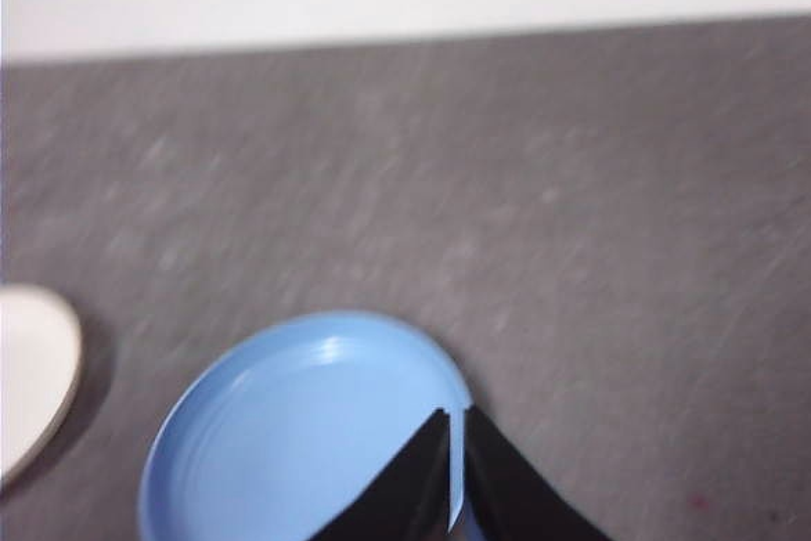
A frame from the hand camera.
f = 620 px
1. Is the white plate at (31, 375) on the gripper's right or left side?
Left.
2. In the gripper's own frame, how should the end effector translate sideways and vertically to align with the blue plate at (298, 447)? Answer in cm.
Left: 9.8 cm; down: 16.8 cm.
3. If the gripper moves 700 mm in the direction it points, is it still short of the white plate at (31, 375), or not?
No.
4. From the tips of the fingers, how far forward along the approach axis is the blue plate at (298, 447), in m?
0.222 m.
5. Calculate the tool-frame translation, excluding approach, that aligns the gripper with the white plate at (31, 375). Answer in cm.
Left: 30.5 cm; down: 15.6 cm.
